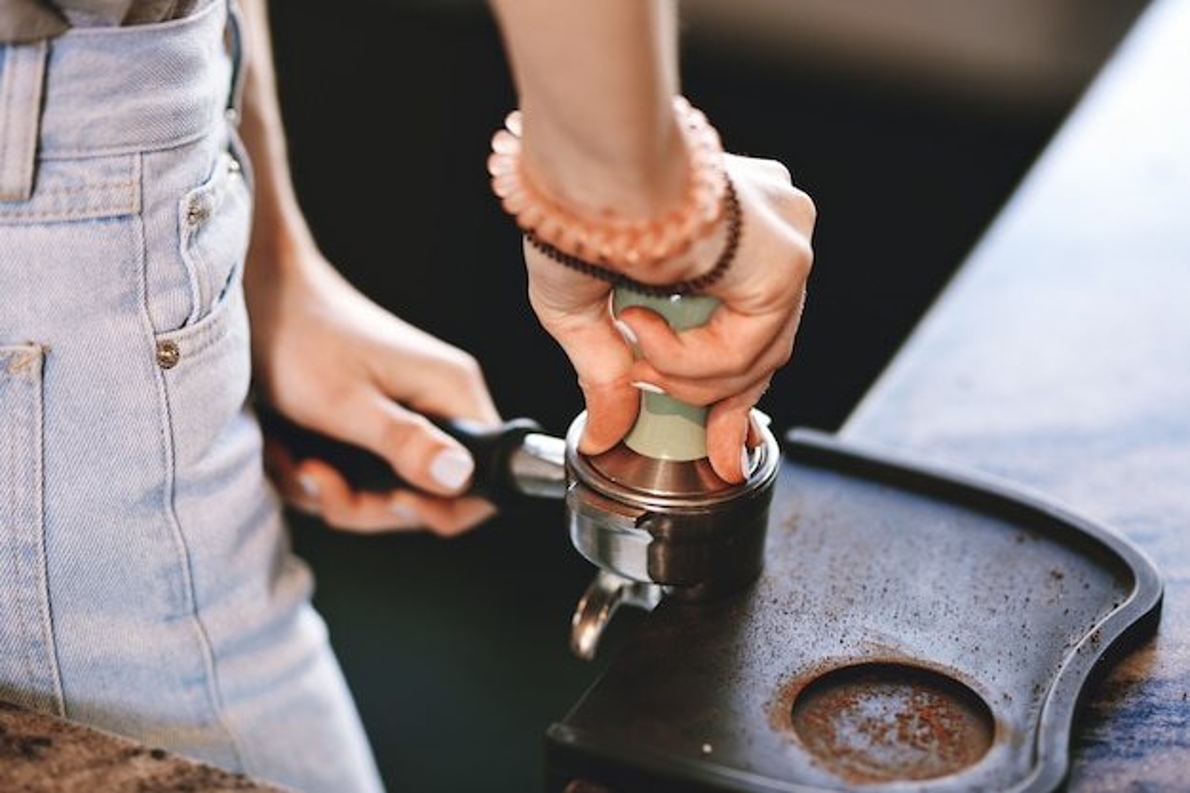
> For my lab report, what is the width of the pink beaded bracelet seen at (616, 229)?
6 cm
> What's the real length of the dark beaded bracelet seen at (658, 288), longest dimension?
Looks like 6 cm.
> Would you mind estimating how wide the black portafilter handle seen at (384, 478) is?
I'd put it at 3 cm.
